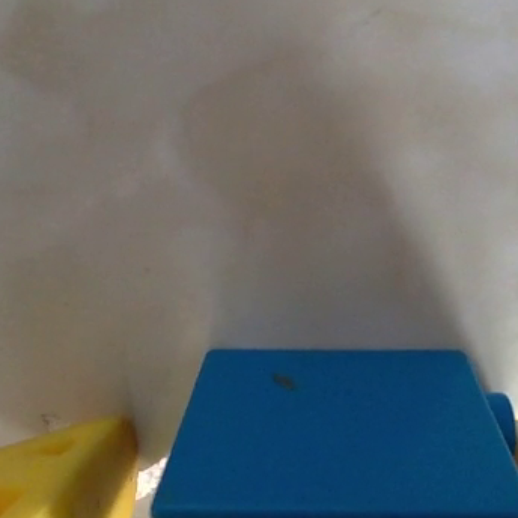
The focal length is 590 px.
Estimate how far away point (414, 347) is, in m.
0.087
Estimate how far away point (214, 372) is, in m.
0.082
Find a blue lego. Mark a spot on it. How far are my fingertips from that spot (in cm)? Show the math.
Where the fingertips would meet: pixel (314, 447), depth ≈ 9.3 cm
Blue lego: pixel (321, 464), depth ≈ 6.4 cm
Ahead = object depth − fingertip depth = 6.4 − 9.3 = -2.9 cm
Right of the fingertips ≈ 0.1 cm
Down from the fingertips ≈ -0.9 cm
Distance = √(ahead² + right² + down²) = √((-2.9)² + 0.1² + (-0.9)²) = 3.0 cm
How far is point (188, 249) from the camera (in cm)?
8.3
